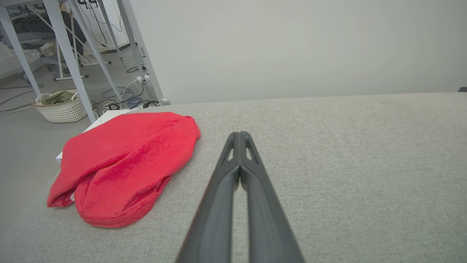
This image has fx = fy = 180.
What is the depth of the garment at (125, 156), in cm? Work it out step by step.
Actual span ~ 19.3 cm
Endpoints: (97, 225), (144, 112)
Span in the image = sqrt((144 - 97)**2 + (225 - 112)**2) = 122 px
Distance = focal length * actual span / span in the image = 180 * 19.3 / 122 = 28.5 cm
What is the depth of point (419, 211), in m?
0.202
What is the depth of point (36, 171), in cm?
84.3
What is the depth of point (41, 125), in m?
1.204
